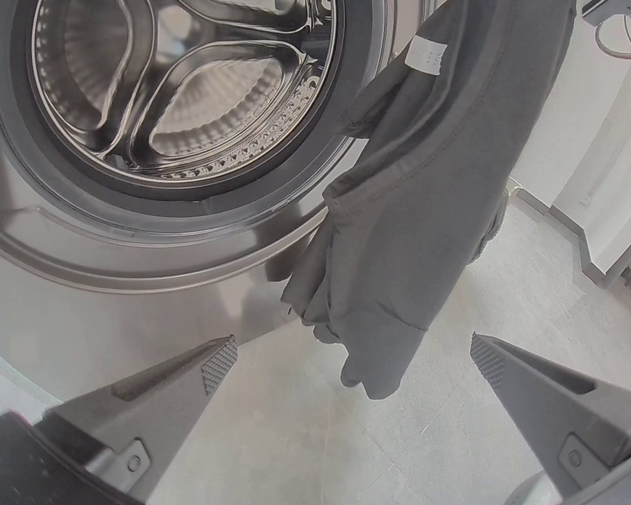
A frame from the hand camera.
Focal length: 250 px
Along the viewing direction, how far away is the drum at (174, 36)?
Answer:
That's 26.8 centimeters.
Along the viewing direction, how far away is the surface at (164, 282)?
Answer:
That's 24.8 centimeters.
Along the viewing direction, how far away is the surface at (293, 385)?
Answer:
That's 45.0 centimeters.
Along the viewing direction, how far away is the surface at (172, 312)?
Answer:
That's 28.6 centimeters.
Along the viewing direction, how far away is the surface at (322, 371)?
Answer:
That's 48.3 centimeters.
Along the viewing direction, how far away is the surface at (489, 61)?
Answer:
That's 9.1 centimeters.
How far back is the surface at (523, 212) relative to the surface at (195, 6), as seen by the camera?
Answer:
Around 126.5 centimeters deeper.
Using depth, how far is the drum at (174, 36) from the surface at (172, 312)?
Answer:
Around 39.1 centimeters.
